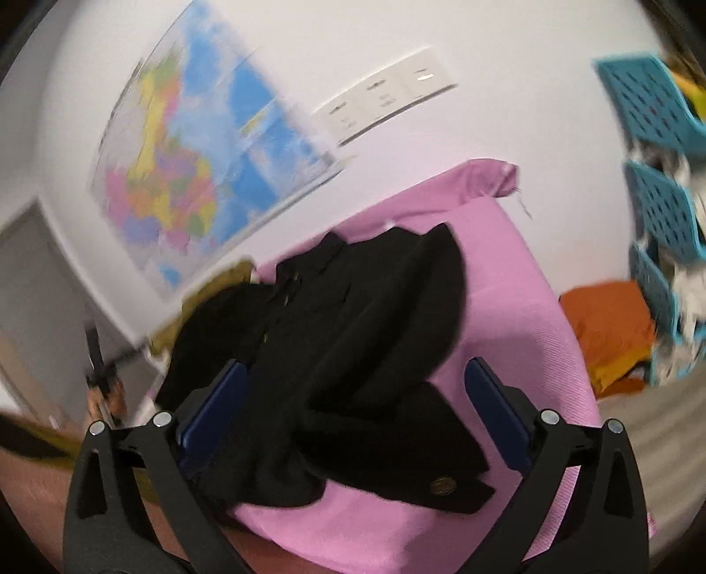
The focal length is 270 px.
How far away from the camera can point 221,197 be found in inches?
23.28

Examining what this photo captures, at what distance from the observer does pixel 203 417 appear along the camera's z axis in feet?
0.233

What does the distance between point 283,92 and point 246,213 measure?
30.4cm

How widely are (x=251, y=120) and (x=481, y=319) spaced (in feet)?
1.826

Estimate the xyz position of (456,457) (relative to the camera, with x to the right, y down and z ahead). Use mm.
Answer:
(62, 101, 130)

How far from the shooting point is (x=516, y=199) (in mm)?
443

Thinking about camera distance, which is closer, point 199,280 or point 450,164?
point 450,164

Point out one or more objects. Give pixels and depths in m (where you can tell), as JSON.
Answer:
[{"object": "blue perforated rack", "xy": [662, 198]}, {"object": "map", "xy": [199, 167], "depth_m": 0.546}, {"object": "orange cushion", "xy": [613, 331]}, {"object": "coat", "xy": [353, 334]}, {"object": "pink sheet", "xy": [529, 309], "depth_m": 0.185}, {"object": "white switch panel", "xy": [384, 96], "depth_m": 0.400}]

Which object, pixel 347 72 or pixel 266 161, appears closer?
pixel 347 72

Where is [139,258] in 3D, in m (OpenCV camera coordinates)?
(-0.835, -0.116, 0.813)

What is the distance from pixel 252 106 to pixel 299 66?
0.427 ft

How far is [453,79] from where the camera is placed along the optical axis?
0.360 meters

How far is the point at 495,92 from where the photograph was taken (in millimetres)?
357

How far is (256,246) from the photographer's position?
26.35 inches

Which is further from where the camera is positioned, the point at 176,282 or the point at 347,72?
the point at 176,282

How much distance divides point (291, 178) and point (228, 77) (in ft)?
0.940

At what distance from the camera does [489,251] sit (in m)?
0.265

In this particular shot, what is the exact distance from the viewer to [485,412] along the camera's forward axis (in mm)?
89
